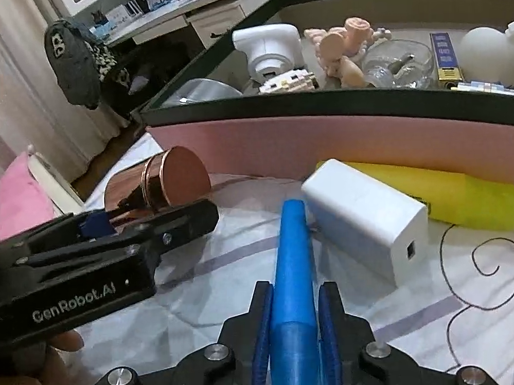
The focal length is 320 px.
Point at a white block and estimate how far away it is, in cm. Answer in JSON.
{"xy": [364, 216], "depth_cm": 11.3}
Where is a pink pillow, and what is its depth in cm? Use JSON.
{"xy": [21, 204], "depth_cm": 77.9}
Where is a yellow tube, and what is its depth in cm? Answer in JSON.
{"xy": [461, 200], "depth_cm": 12.0}
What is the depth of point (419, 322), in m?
0.114
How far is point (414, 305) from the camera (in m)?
0.119
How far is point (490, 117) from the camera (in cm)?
10.0
